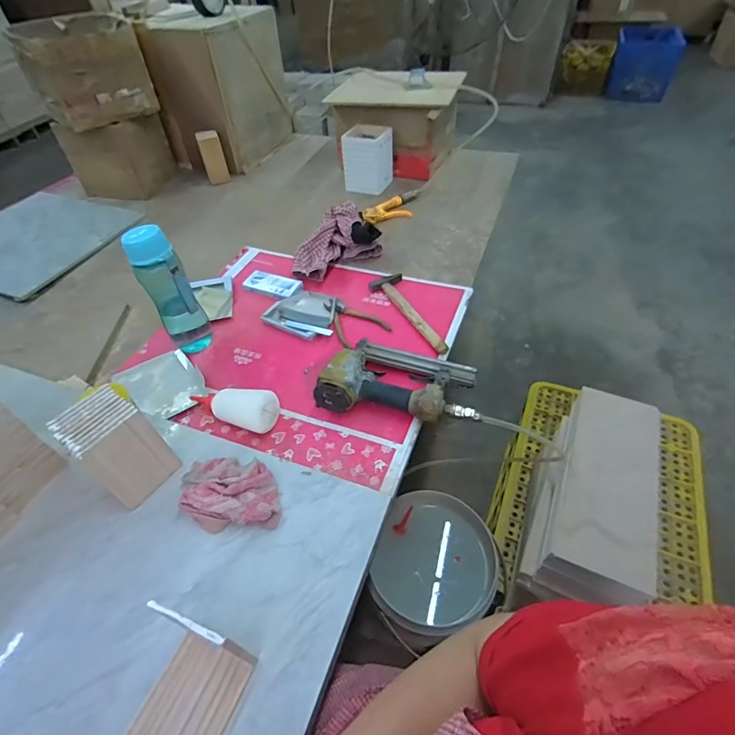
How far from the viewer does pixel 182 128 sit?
128.3cm

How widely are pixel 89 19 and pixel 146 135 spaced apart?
297 mm

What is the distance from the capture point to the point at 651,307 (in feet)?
6.086

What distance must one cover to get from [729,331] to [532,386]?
112.3 centimetres

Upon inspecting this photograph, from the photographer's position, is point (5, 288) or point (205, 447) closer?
point (205, 447)

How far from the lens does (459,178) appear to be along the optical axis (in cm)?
126.3

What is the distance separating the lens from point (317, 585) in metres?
0.500

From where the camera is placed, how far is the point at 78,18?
111.9cm

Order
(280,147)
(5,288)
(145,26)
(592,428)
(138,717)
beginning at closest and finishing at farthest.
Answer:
(138,717) → (592,428) → (5,288) → (145,26) → (280,147)

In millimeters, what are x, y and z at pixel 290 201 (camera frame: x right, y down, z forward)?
(-215, -464, 1181)

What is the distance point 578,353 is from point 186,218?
153.9cm

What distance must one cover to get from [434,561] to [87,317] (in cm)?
89.2

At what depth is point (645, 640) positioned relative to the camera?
0.193m

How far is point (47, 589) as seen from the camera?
0.496 metres

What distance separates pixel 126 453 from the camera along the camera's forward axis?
55.3 cm

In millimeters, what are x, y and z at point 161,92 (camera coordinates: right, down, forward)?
(-589, -788, 1210)

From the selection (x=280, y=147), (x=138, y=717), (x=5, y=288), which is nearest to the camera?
(x=138, y=717)

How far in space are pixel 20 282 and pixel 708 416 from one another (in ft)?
6.660

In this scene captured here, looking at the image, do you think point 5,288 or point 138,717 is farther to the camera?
point 5,288

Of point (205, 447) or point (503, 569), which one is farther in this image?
point (503, 569)

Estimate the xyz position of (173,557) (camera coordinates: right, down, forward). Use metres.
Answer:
(-0.245, 0.241, 0.535)

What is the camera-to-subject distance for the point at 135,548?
0.536 metres

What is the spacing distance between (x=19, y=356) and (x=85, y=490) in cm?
39.6
